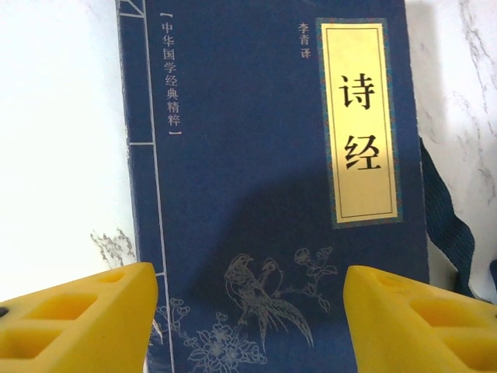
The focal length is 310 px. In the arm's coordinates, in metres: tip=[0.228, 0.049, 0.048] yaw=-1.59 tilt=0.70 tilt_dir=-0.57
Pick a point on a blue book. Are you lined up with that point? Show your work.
Blue book: pixel (256, 155)
Spot straight below the gripper: (223, 264)
Offset right in the picture ≈ 0.013 m
Offset up in the picture ≈ 0.043 m
Picture right, in the arm's axes = (cos(yaw), sin(yaw)) = (cos(-1.59), sin(-1.59)) = (-0.019, -1.000)
Picture up, in the arm's axes = (-sin(yaw), cos(yaw)) = (1.000, -0.019)
Move = offset right × picture right + offset up × picture up = 0.013 × (-0.019, -1.000) + 0.043 × (1.000, -0.019) = (0.043, -0.014) m
New position = tip + move = (0.228, 0.049) + (0.043, -0.014) = (0.271, 0.035) m
Length of the move = √(0.043² + (-0.014)²) = 0.045 m
Lined up (within 0.02 m)? 0.045 ≥ 0.02, so no
